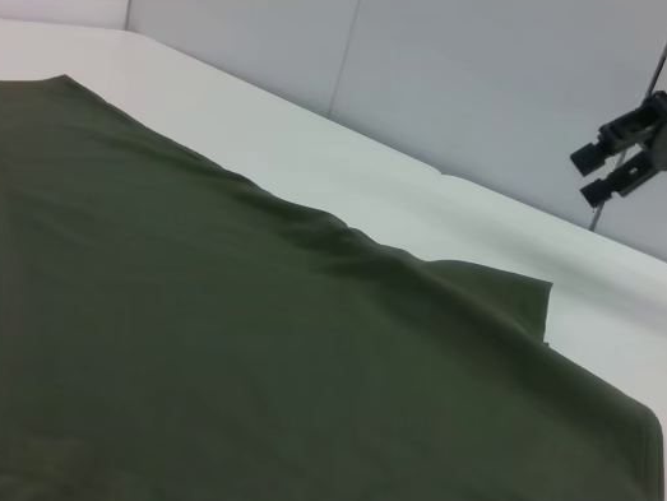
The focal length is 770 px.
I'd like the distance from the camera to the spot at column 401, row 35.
92.6 centimetres

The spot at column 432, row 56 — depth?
91.0 centimetres

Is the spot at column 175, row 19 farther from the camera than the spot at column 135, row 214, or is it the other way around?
the spot at column 175, row 19

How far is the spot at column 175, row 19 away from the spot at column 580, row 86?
57.6 centimetres

